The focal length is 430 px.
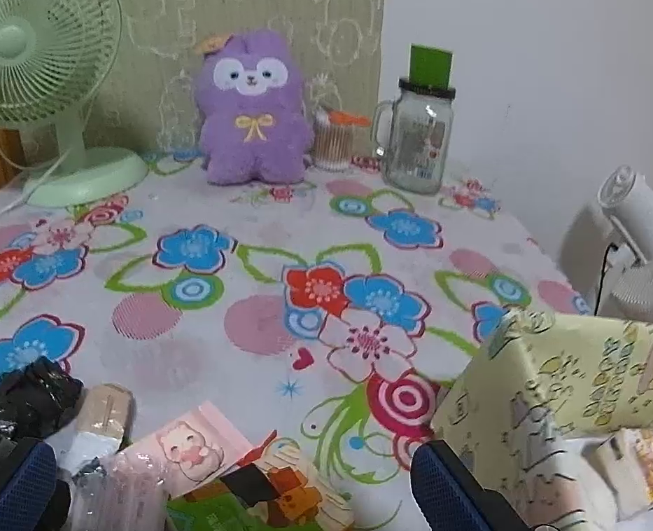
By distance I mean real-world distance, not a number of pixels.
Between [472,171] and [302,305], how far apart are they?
0.500m

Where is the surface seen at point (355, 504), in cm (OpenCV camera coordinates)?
(2.0, 12.0, 19.6)

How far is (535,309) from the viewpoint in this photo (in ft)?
1.202

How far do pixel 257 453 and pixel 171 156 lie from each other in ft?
1.635

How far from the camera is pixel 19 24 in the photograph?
0.947ft

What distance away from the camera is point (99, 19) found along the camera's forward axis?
33.4cm

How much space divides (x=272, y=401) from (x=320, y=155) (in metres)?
0.404

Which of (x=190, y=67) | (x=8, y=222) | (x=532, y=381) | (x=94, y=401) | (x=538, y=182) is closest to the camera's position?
(x=532, y=381)

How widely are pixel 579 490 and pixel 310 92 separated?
0.600 m

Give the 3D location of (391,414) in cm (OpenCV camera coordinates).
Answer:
(4.2, 8.8, 25.0)

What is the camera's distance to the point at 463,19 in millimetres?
563

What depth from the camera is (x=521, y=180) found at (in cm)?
71.8

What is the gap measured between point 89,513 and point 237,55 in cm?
52.4

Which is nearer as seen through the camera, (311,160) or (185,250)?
(185,250)

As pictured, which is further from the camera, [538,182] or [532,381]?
[538,182]

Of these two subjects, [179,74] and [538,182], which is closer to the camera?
[179,74]

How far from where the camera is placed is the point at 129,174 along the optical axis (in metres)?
0.499

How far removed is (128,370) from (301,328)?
4.87 inches

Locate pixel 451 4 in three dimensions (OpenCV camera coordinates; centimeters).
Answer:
(20.9, -39.3, 54.9)

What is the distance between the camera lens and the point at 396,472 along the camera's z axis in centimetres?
21.6

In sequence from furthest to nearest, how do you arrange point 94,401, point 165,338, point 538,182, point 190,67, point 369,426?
point 538,182
point 190,67
point 165,338
point 369,426
point 94,401

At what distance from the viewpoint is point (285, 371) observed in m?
0.269

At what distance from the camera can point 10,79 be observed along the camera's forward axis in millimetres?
317
